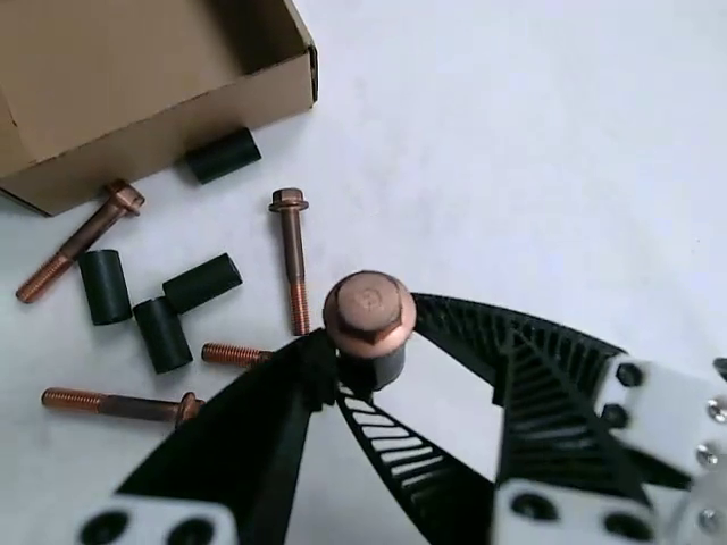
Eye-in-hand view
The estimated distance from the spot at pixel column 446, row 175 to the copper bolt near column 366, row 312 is 18.6 centimetres.
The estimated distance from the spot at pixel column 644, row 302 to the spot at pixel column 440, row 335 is 18.9 centimetres.
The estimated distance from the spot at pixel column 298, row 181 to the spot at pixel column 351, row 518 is 17.2 centimetres.
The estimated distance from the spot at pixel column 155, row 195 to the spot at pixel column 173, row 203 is 1.0 centimetres.
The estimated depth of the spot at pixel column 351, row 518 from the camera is 24.6 centimetres.
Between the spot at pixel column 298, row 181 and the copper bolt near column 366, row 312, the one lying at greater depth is the spot at pixel column 298, row 181.
